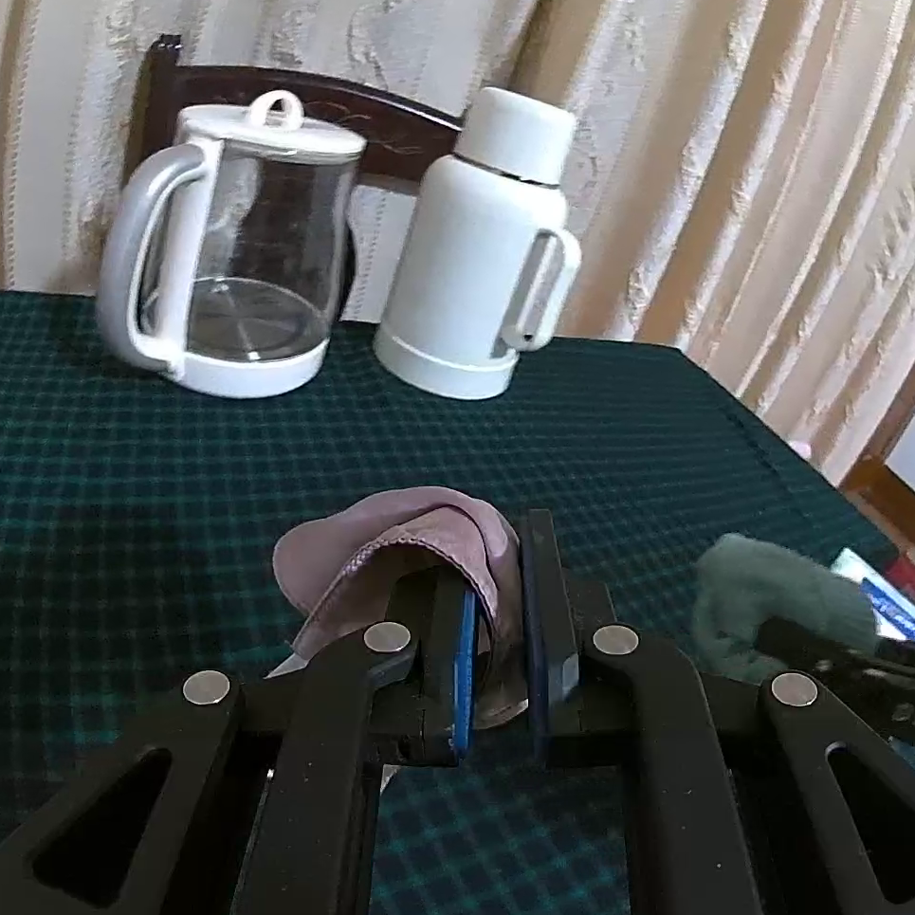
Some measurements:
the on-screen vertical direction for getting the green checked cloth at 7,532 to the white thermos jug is up
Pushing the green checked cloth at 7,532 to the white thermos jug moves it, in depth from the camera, farther
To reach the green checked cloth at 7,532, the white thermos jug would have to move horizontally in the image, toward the left.
